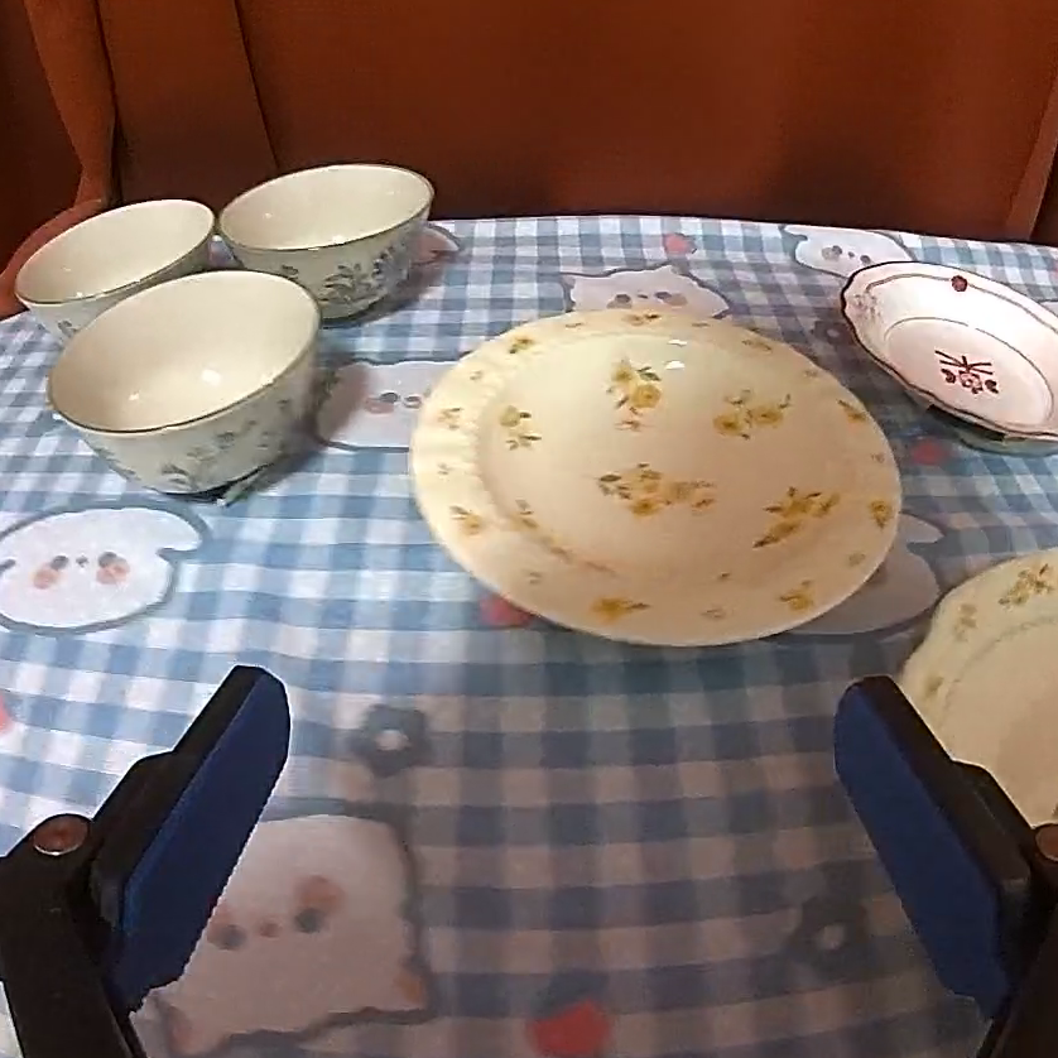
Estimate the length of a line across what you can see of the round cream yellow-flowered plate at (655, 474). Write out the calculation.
Actual size ≈ 20.2 cm
Edge pixels: (409, 458), (901, 493)
Size in pixels = √((901 - 409)² + (493 - 458)²) = 493 px
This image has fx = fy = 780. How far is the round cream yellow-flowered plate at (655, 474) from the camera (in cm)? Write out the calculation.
Depth = focal length · actual size / size in pixels = 780 · 20.2 / 493 = 32.0 cm
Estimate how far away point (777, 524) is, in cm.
31.4
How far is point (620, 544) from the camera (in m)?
0.311
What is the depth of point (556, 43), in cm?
45.2
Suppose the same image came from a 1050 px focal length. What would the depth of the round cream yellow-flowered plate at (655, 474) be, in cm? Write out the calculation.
Depth = focal length · actual size / size in pixels = 1050 · 20.2 / 493 = 43.0 cm
